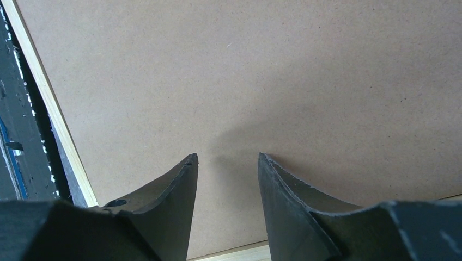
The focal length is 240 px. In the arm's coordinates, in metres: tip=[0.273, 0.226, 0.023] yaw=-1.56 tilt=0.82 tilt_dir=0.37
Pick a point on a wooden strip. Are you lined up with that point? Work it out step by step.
Wooden strip: at (13, 13)
Spot straight below the gripper: (235, 153)
Gap right in the picture: about -0.225 m
Gap up in the picture: about 0.121 m
Picture right, in the arm's axes = (cos(yaw), sin(yaw)) = (cos(-1.56), sin(-1.56)) = (0.011, -1.000)
Picture up, in the arm's axes = (-sin(yaw), cos(yaw)) = (1.000, 0.011)
Move = gap right * picture right + gap up * picture up = -0.225 * (0.011, -1.000) + 0.121 * (1.000, 0.011) = (0.119, 0.226) m
New position = tip + move = (0.273, 0.226) + (0.119, 0.226) = (0.392, 0.452) m
Length of the move = sqrt(0.119^2 + 0.226^2) = 0.255 m
Lined up (within 0.02 m)? 0.255 >= 0.02, so no
